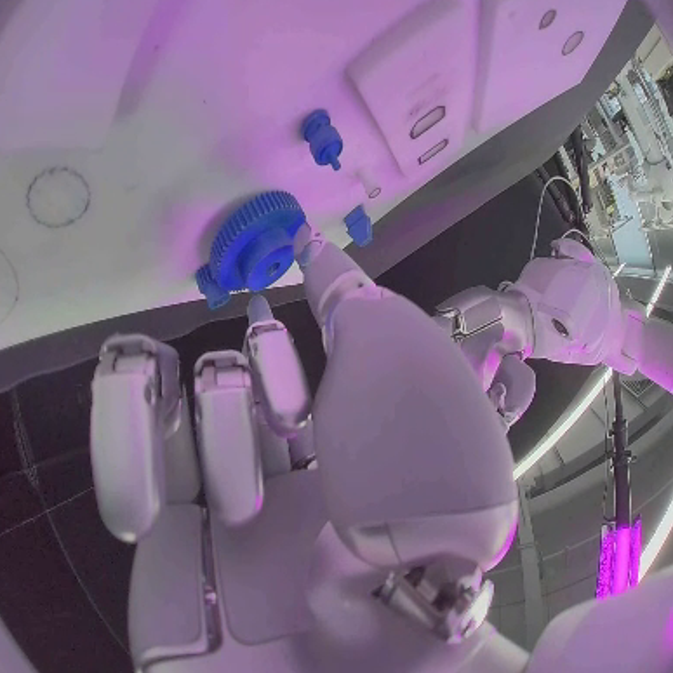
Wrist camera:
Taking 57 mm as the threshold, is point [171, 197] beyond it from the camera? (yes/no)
Yes
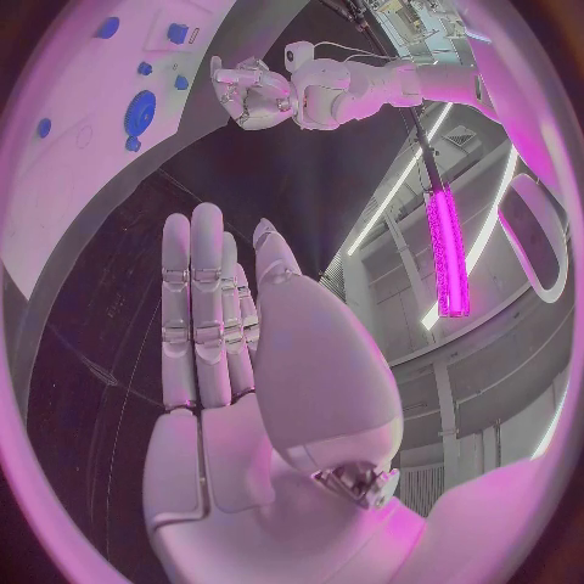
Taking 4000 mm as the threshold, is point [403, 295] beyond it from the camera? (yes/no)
No
